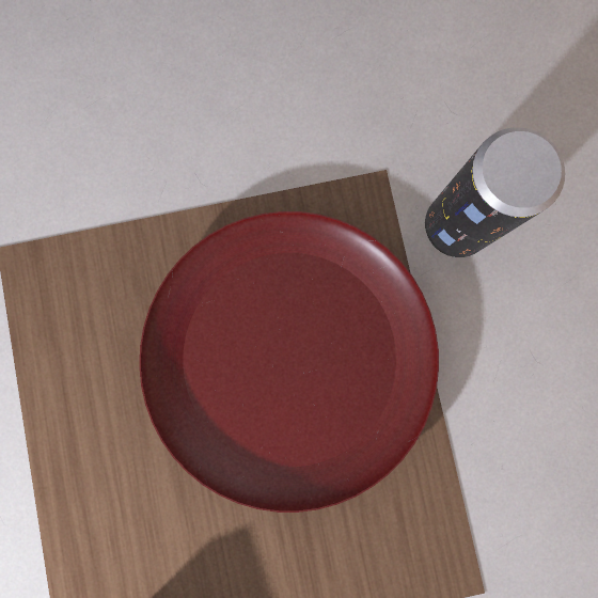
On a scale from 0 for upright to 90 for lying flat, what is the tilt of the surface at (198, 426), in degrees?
67°.
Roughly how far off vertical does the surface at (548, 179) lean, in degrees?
90°.
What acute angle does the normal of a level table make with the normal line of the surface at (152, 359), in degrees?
37°.
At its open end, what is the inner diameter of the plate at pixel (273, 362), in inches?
9 inches.
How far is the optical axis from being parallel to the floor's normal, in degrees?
7°.
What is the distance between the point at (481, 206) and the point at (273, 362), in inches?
8 inches.
